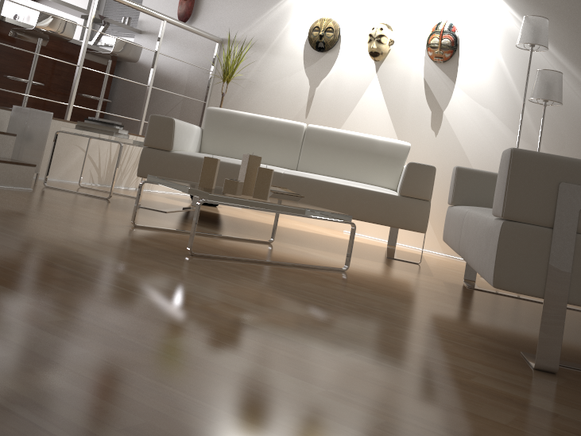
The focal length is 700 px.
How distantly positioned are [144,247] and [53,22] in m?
3.62

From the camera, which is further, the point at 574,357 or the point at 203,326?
the point at 574,357

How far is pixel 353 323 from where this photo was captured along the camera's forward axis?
2.12 m

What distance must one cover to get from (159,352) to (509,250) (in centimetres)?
100

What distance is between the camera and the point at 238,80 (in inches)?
248

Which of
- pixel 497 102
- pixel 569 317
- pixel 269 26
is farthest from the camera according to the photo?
pixel 269 26

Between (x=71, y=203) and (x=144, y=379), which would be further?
(x=71, y=203)

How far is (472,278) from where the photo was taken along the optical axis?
371cm

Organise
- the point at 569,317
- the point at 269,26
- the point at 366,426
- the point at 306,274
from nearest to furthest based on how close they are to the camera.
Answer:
the point at 366,426 → the point at 306,274 → the point at 569,317 → the point at 269,26

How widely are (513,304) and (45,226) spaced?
6.66 feet

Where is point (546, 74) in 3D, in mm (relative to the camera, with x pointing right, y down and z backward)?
(1588, -873, -4196)

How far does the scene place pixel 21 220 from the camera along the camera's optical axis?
114 inches

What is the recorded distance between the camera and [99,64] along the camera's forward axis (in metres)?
6.90

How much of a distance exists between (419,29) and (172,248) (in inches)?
130

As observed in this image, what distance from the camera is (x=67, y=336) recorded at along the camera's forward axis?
145cm

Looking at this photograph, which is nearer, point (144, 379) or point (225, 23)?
point (144, 379)

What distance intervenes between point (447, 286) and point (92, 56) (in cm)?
446

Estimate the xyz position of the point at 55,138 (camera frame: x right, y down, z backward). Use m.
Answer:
(-1.53, -0.51, -4.57)

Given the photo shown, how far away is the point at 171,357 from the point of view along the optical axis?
1.44m

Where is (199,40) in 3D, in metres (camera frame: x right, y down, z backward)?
(-0.89, -1.69, -6.59)

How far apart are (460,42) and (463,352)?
3.68 m

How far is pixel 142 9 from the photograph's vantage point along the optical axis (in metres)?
5.55

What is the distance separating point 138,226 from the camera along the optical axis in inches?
134
